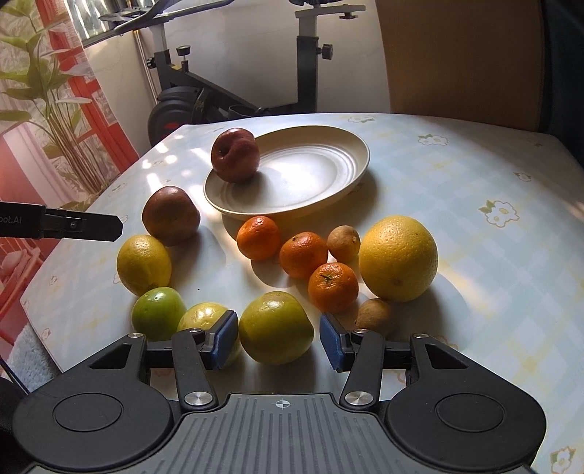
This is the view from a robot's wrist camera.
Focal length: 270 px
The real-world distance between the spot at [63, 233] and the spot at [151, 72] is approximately 143.5 cm.
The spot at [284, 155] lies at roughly 35.1 cm from the camera.
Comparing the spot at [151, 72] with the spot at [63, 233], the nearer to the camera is the spot at [63, 233].
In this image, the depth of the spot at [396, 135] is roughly 33.7 cm.
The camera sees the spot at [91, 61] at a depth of 77.2 cm.
